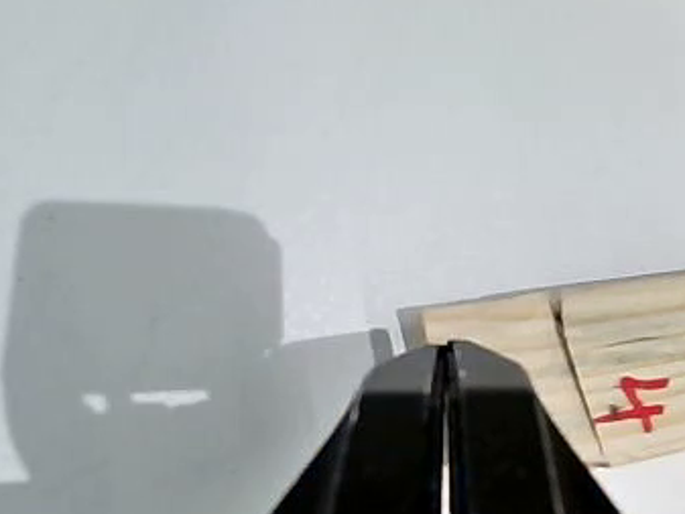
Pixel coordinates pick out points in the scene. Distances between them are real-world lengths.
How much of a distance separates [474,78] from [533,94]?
1.5 centimetres

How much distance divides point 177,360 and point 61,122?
0.048 m

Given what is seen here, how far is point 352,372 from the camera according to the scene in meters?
0.122

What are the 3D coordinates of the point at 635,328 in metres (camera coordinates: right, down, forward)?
(0.059, 0.014, 0.116)

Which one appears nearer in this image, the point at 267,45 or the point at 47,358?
the point at 47,358

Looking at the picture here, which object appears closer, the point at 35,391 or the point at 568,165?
the point at 35,391

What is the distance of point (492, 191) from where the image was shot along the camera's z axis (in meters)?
0.137

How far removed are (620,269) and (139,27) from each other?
0.370ft

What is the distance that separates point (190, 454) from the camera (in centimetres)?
11.4

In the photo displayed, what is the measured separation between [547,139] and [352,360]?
7.0cm

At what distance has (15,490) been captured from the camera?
108mm

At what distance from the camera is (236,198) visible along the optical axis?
0.127 metres

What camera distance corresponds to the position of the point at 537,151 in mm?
141

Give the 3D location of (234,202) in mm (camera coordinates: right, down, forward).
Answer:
(-20, -10, 127)

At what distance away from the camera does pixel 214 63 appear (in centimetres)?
13.4

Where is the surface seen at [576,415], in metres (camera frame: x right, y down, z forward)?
(0.045, 0.030, 0.111)

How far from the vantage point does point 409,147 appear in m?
0.137

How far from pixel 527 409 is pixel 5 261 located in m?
0.093

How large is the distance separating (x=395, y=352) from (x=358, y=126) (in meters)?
0.049

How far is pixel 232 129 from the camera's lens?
0.429 ft

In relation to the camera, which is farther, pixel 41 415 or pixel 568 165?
pixel 568 165
